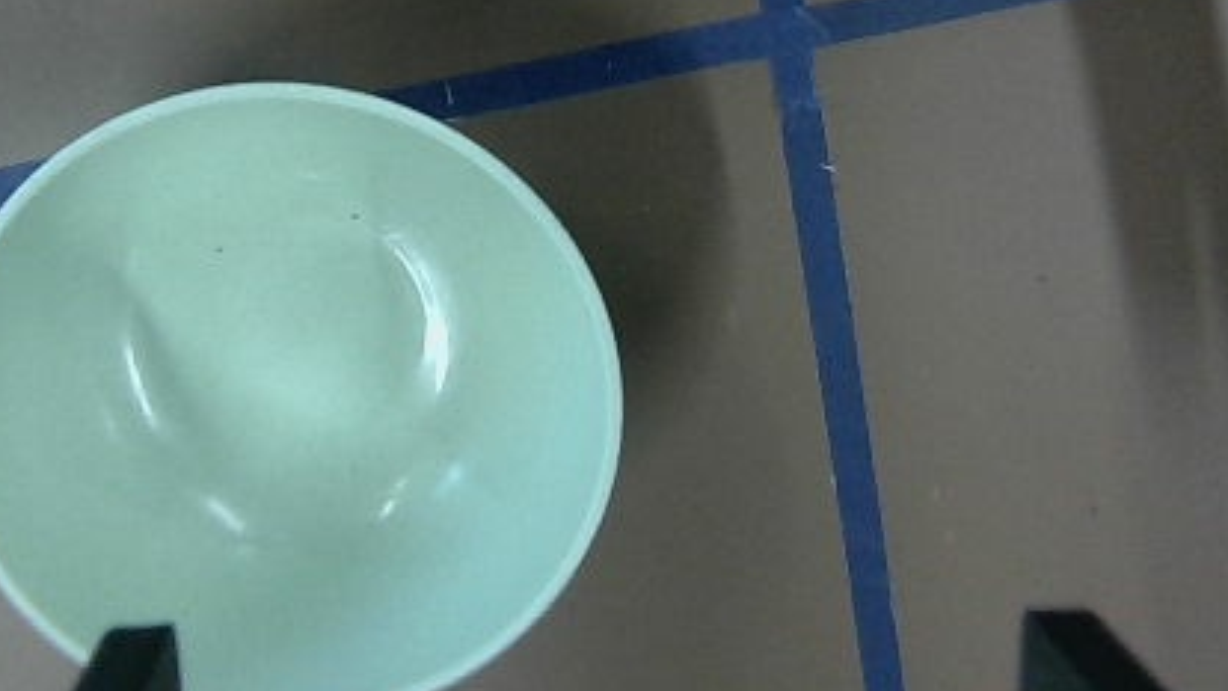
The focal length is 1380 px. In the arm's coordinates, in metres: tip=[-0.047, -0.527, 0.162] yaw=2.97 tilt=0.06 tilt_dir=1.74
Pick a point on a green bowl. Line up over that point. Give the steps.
Green bowl: at (277, 407)
Going straight down, the gripper lands at: (535, 327)
Offset right in the image ≈ -0.061 m
Offset up in the image ≈ -0.030 m
Image right, in the arm's axes = (cos(yaw), sin(yaw)) = (cos(2.97), sin(2.97)) = (-0.985, 0.171)
Image up, in the arm's axes = (-sin(yaw), cos(yaw)) = (-0.171, -0.985)
Move = offset right × image right + offset up × image up = -0.061 × (-0.985, 0.171) + (-0.030) × (-0.171, -0.985) = (0.065, 0.019) m
New position = tip + move = (-0.047, -0.527) + (0.065, 0.019) = (0.018, -0.508) m
Length of the move = √(0.065² + 0.019²) = 0.068 m
Lined up before the move (within 0.02 m)? 0.068 ≥ 0.02, so no
